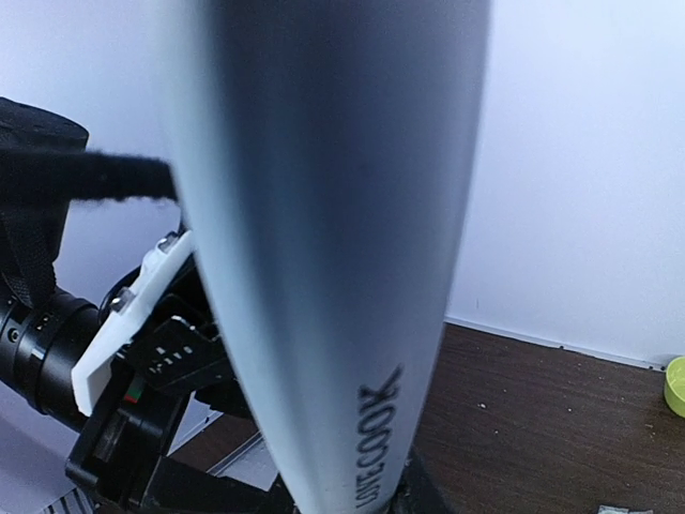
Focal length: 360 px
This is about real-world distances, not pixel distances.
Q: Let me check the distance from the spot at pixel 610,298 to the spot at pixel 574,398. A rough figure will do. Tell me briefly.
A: Roughly 18 cm.
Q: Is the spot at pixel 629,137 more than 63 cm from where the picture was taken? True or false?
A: false
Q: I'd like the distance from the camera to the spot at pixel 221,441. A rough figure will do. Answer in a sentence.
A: Its depth is about 50 cm.
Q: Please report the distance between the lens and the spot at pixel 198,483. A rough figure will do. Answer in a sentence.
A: Its depth is about 10 cm.
